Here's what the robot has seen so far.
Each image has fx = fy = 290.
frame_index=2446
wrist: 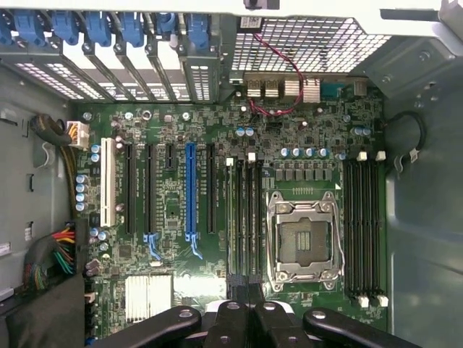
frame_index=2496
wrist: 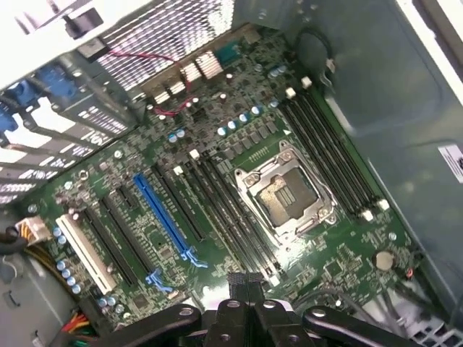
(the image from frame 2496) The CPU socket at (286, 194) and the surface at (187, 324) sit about 22.7 centimeters from each other.
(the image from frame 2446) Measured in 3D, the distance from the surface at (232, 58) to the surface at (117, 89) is 10.7 centimeters.
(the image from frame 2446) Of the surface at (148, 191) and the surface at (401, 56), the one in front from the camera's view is the surface at (401, 56).
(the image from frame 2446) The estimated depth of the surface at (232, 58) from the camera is 23.8 centimeters.
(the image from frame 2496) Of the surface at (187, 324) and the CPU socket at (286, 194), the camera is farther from the CPU socket at (286, 194).
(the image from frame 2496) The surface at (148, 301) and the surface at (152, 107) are 19.7 centimeters apart.
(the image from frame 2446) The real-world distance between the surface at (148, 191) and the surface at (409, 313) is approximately 28.3 centimeters.
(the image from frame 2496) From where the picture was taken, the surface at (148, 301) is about 29.0 centimeters away.
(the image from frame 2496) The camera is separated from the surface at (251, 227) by 29.2 centimeters.
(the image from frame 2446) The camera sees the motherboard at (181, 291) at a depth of 29.2 centimeters.
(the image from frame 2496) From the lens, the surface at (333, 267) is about 30.1 centimeters away.
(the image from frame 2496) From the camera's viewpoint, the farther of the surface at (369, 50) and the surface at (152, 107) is the surface at (152, 107).
